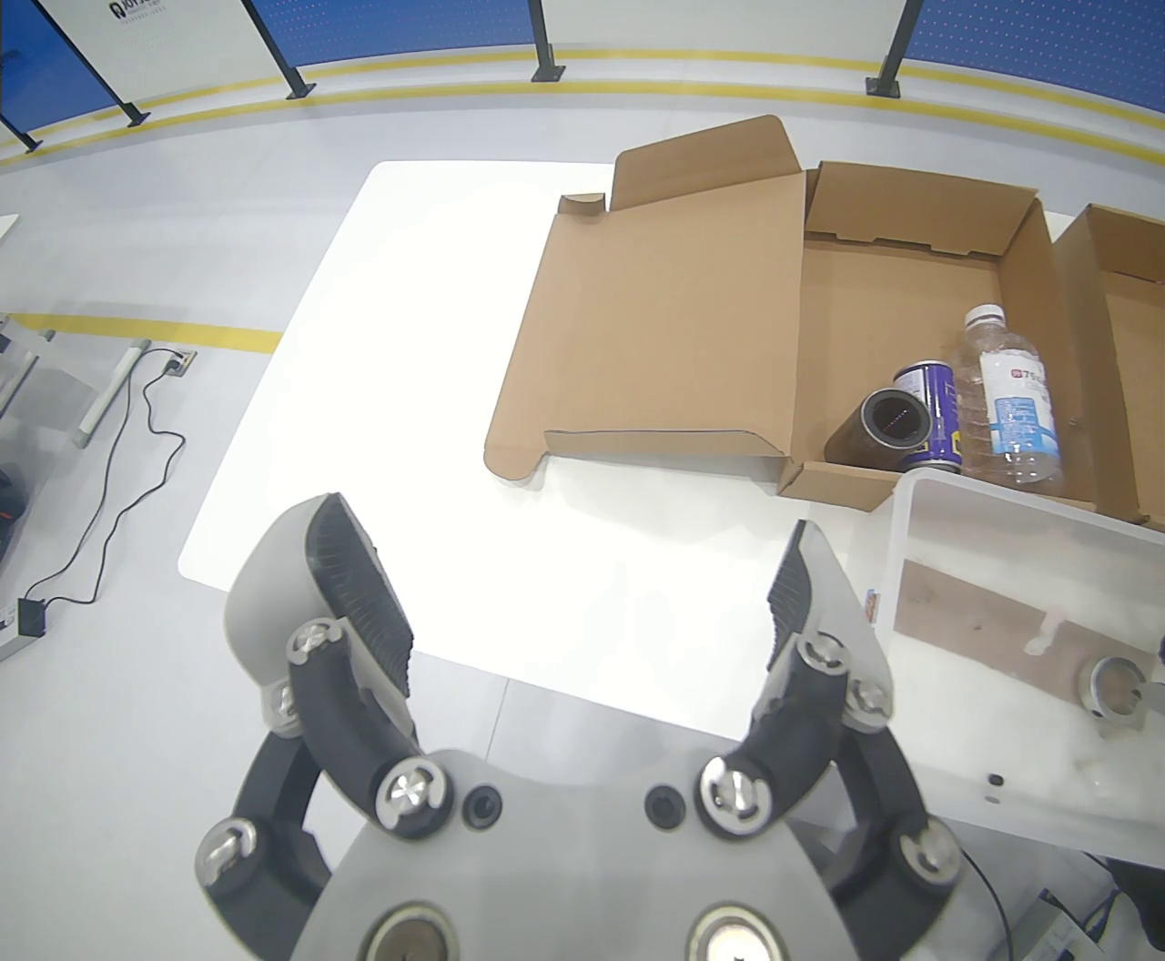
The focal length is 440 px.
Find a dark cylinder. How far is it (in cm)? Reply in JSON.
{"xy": [887, 425], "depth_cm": 32.7}
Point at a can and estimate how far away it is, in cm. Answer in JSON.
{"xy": [928, 379], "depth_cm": 34.2}
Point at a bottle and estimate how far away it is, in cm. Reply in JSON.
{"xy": [1005, 405], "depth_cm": 30.9}
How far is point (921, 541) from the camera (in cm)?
34.6
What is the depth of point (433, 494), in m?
0.422
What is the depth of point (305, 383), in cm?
49.0
